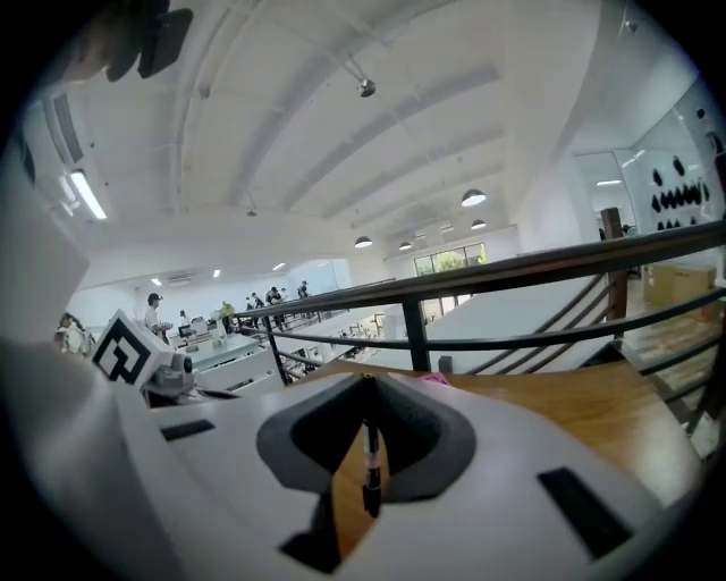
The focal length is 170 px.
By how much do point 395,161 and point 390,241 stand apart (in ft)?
10.040

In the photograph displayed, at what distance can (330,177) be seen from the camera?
11.325 ft

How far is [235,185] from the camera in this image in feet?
8.584

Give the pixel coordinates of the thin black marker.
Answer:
(370, 464)

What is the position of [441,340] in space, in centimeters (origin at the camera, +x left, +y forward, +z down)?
(-24.6, 54.7, 17.9)

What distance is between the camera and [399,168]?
3485 millimetres

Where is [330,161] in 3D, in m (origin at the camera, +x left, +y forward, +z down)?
(0.810, 2.992, -2.615)

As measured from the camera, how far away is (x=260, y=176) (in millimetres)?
2722

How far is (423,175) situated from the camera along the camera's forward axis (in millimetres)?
3699

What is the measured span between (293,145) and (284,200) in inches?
63.27

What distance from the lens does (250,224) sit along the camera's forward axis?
12.069ft

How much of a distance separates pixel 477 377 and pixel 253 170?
408.0 centimetres

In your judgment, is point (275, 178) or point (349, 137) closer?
point (349, 137)

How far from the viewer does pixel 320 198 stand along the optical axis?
4082 millimetres

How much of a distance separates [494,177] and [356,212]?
4092mm

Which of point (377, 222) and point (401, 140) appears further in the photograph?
point (377, 222)

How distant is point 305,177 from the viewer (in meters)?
3.238

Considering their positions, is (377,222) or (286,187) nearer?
(286,187)
